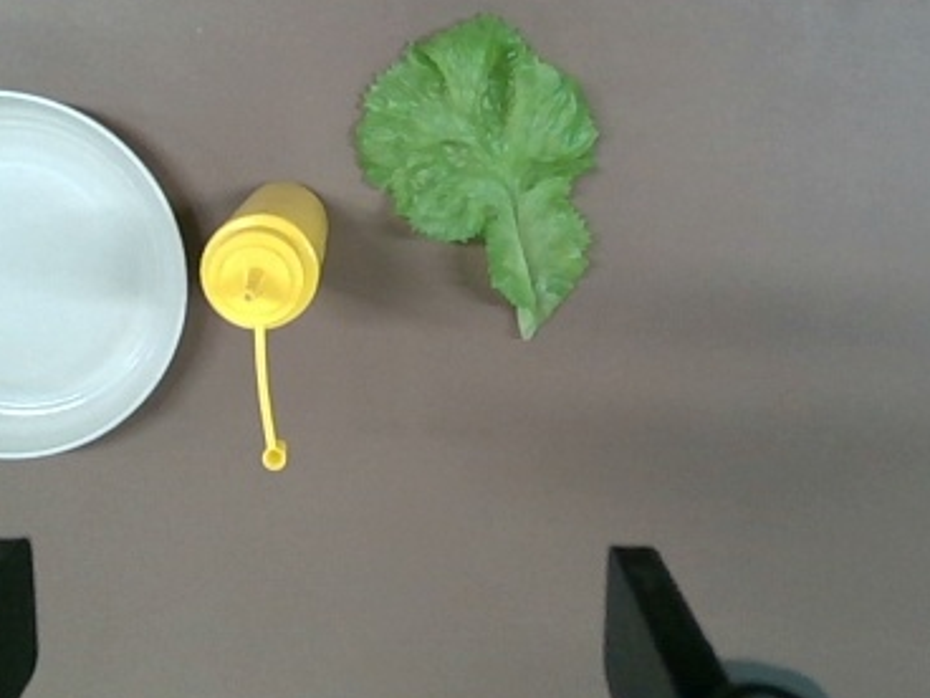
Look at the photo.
In a mirrored, selfie-style preview of this shot, which way from the yellow squeeze bottle at pixel (266, 256) is the lettuce leaf at pixel (478, 132): left or right?
1) right
2) left
=> 2)
If a zoomed-in crop is centered on the lettuce leaf at pixel (478, 132) and I want it on the yellow squeeze bottle at pixel (266, 256) instead, which way do I slide the crop, right or left?
1) right
2) left
=> 2)
